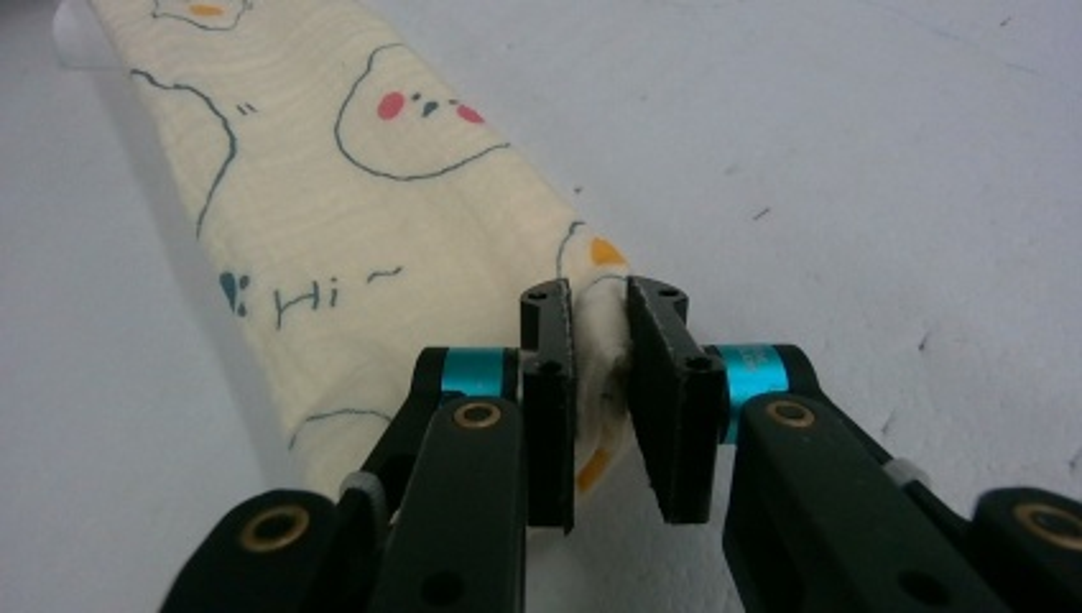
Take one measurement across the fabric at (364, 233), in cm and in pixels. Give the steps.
True size ≈ 7.6 cm
Opposite edges: (225, 294), (524, 164)
Size in the image = √((524 − 225)² + (294 − 164)²) = 326 px
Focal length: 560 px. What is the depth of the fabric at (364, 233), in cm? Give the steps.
Distance from the camera = focal length × true size ÷ size in the image = 560 × 7.6 ÷ 326 = 13.1 cm
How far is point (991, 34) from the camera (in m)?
0.141
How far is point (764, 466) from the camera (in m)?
0.062
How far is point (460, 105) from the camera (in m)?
0.143
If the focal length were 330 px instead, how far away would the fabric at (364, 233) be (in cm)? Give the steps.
Distance from the camera = focal length × true size ÷ size in the image = 330 × 7.6 ÷ 326 = 7.7 cm
